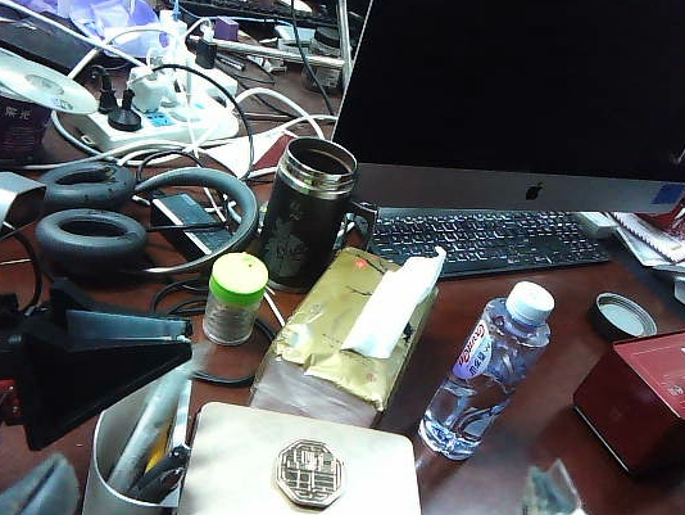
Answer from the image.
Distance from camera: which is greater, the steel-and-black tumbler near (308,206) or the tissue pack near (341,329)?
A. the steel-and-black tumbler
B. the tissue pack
A
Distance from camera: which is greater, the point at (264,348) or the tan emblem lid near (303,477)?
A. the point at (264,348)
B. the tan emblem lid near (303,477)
A
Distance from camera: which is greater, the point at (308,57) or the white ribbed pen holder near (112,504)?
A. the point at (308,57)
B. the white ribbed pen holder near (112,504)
A
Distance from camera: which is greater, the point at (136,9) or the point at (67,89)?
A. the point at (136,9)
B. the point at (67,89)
A
